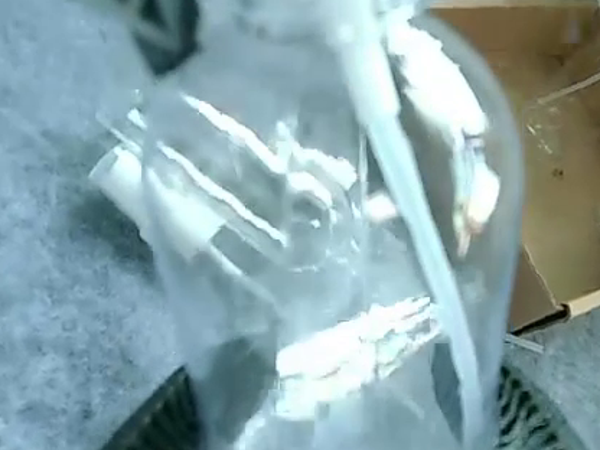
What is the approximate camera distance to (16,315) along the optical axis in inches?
8.28

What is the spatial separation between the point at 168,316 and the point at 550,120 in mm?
236

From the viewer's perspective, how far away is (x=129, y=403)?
21.0 cm

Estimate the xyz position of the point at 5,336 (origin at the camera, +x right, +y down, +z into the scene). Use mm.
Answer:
(-87, 33, 206)

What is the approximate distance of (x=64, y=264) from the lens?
0.730 ft

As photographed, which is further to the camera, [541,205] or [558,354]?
[541,205]

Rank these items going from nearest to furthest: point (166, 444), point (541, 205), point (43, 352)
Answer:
point (166, 444) < point (43, 352) < point (541, 205)

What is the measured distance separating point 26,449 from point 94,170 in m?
0.09

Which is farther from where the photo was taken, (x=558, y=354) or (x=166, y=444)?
(x=558, y=354)

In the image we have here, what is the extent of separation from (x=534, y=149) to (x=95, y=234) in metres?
0.23

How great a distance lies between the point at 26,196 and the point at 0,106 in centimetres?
3.6

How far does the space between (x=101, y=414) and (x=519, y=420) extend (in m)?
0.15

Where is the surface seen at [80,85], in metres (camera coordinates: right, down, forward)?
(-0.081, -0.052, 0.255)

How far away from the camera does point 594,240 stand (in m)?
0.33

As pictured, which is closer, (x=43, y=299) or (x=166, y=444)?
(x=166, y=444)

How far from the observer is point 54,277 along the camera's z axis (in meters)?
0.22

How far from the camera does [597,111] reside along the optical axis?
345 mm

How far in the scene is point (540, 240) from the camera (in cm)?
31.3

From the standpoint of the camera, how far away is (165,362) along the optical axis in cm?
22.0

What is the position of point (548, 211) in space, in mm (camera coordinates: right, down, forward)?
(129, -7, 326)

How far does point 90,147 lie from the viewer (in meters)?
0.24

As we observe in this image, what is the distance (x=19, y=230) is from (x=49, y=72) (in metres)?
0.07

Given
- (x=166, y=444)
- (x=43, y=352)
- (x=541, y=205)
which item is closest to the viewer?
(x=166, y=444)
